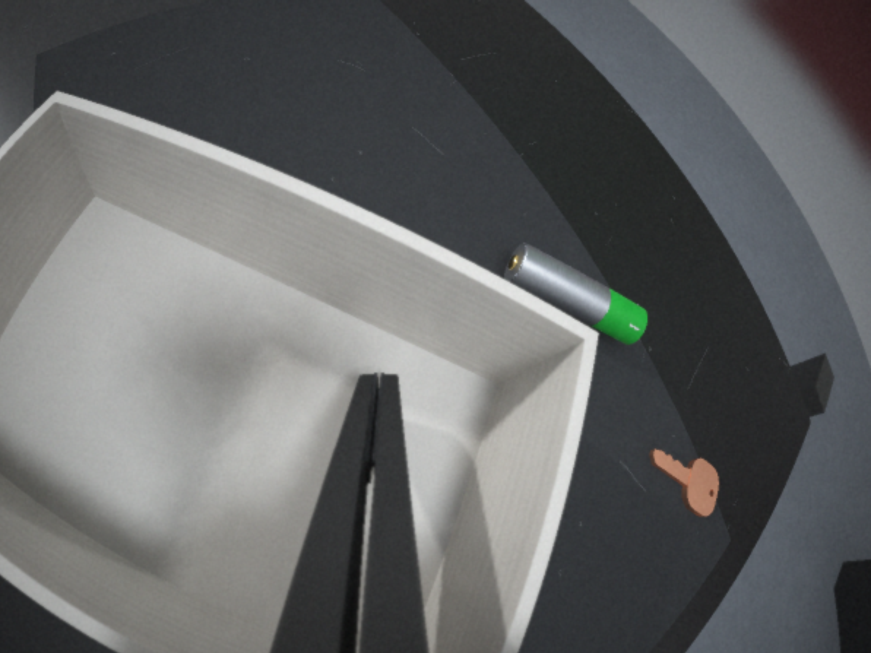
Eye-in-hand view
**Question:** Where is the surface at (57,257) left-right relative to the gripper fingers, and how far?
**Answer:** left by 11.7 cm

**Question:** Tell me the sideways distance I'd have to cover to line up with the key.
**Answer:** right by 14.3 cm

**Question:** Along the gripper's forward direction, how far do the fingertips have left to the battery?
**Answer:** 4.4 cm

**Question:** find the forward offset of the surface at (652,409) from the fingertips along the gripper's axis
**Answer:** 3.1 cm

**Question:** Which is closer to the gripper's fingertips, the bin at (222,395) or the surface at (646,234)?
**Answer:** the bin

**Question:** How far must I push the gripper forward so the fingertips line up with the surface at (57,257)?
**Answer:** 1.2 cm

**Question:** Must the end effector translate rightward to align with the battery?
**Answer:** yes

